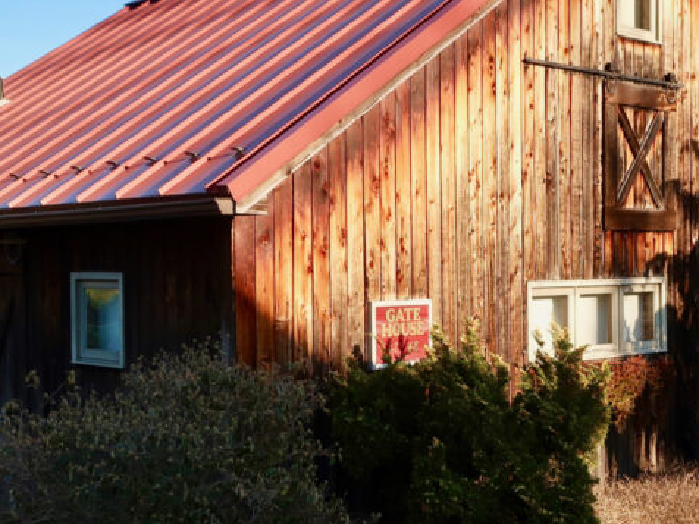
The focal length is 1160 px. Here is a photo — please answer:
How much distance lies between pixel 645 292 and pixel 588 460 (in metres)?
3.77

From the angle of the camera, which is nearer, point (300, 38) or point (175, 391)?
point (175, 391)

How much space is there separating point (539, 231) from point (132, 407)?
4.78 metres

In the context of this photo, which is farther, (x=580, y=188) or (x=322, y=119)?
(x=580, y=188)

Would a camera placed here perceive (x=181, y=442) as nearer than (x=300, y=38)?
Yes

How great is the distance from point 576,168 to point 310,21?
291cm

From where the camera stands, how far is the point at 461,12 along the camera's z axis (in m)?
9.47

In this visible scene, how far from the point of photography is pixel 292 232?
8.61 metres

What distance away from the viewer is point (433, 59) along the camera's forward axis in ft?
31.3

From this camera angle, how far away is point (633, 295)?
11.3m

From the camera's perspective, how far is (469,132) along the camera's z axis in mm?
9783

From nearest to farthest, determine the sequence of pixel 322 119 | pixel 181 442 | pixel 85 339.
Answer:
pixel 181 442
pixel 322 119
pixel 85 339

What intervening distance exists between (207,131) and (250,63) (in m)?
1.70

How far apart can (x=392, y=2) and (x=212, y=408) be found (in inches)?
196

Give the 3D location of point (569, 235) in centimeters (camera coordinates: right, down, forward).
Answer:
(202, -24, 1058)

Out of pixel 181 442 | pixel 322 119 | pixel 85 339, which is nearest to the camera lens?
pixel 181 442

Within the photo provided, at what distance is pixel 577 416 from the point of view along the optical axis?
7.70m

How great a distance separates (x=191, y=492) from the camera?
20.6 ft

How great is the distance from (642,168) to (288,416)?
5.62 m

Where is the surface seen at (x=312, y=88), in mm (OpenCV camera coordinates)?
(-289, -1354, 9103)

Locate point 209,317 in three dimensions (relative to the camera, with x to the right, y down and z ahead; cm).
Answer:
(-104, 42, 867)

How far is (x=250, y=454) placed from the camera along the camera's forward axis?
6646 mm

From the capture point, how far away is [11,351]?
1121 cm
